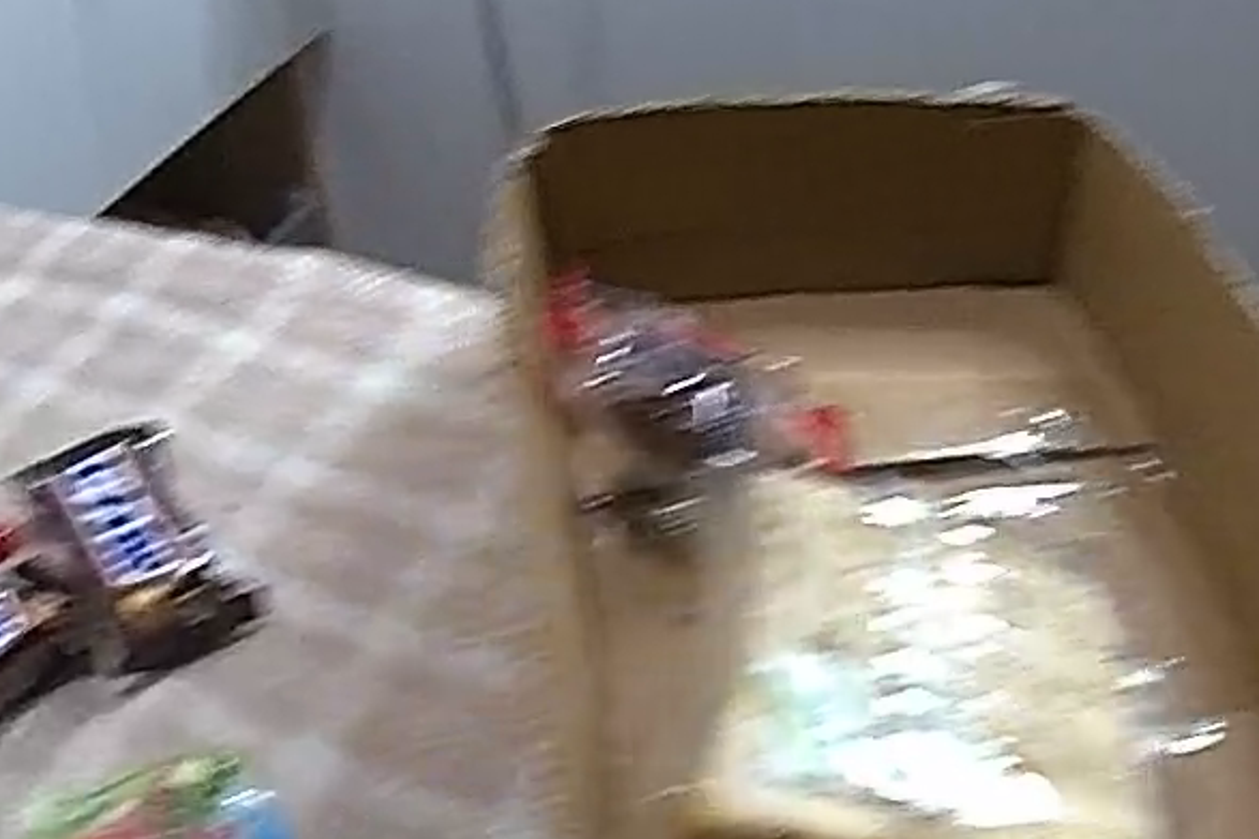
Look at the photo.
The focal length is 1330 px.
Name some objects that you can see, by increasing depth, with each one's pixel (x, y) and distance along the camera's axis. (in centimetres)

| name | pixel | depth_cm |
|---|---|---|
| red candy package | [680, 402] | 28.0 |
| chocolate bar | [151, 591] | 29.1 |

